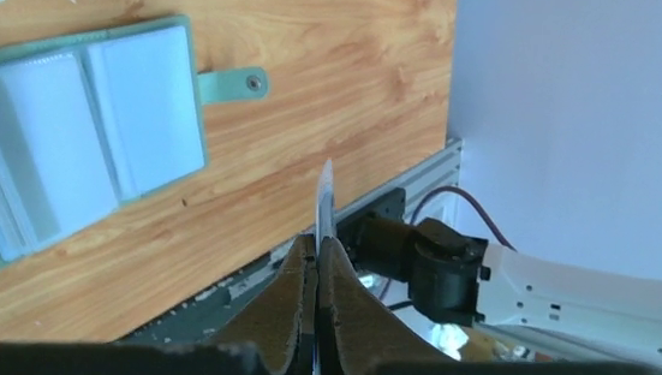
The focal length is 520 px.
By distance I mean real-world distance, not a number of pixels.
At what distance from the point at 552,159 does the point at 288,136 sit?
45.7cm

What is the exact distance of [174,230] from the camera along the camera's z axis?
0.361 metres

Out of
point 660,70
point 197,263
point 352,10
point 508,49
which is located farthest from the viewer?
point 508,49

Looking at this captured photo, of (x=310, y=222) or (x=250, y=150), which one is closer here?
(x=250, y=150)

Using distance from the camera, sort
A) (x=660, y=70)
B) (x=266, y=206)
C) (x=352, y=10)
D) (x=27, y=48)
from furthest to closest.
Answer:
(x=660, y=70) → (x=352, y=10) → (x=266, y=206) → (x=27, y=48)

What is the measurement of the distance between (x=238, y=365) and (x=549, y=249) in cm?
82.7

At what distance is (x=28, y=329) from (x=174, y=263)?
104 millimetres

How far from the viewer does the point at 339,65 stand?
49.0cm

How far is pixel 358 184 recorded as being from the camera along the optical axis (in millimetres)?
571

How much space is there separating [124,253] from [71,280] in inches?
1.46

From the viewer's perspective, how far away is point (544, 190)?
0.762m

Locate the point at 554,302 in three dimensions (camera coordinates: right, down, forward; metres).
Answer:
(0.192, 0.099, 0.448)

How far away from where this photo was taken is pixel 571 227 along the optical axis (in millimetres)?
758

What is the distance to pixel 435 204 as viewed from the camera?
2.531ft

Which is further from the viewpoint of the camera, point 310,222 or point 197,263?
point 310,222

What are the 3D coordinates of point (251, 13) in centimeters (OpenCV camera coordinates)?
(-5.8, -12.7, 37.9)

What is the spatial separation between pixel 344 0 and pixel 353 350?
446 millimetres

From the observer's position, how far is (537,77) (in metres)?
0.716

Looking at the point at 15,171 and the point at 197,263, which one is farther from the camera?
the point at 197,263

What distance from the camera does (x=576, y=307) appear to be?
1.448 feet

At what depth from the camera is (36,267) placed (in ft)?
0.924

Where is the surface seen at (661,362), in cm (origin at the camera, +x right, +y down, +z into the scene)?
(27.7, 14.7, 43.7)

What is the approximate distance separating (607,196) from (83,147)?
0.675 meters
